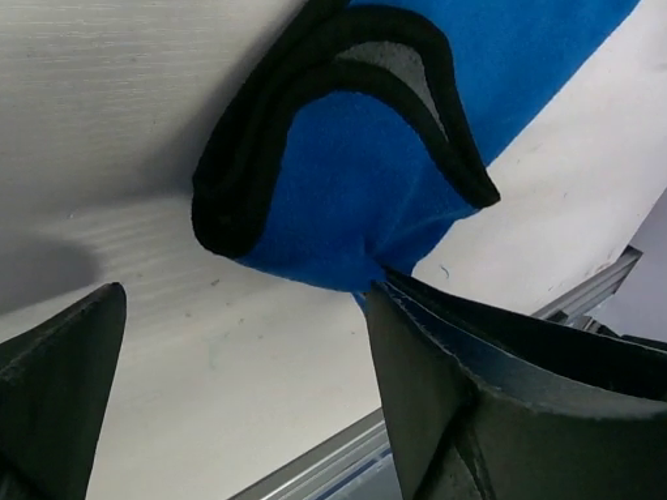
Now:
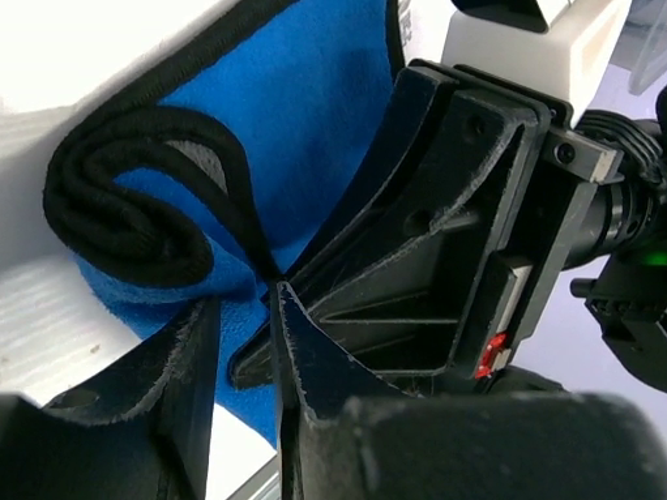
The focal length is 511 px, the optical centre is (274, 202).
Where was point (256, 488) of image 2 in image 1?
[328, 454]
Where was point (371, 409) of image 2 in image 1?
on the gripper
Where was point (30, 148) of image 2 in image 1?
[202, 73]
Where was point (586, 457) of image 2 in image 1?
on the gripper
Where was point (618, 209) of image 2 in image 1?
out of view
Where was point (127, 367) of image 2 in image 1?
on the gripper
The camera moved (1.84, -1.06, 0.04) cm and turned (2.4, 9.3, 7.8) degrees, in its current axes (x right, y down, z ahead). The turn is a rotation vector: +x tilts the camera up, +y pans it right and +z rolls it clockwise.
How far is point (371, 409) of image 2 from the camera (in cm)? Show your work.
In image 1: it moves with the camera, so can't triangulate
Depth by eye ≈ 3.4 cm
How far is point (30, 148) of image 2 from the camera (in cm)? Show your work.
In image 1: (202, 73)
Lens distortion: small
Without the rotation = (202, 73) rotated by (-2.4, -9.3, -7.8) degrees = (100, 108)
Parallax in x = 100 − 30 = 70 px
Pixels from centre = 100 − 274 = -174 px
Depth = (focal length × move right − pixels from centre × move ahead) ÷ parallax = (511 × 1.84 − (-174) × 0.04) ÷ 70 = (940.24 − (-6.96)) ÷ 70 = 947.2 ÷ 70 = 13.5 cm
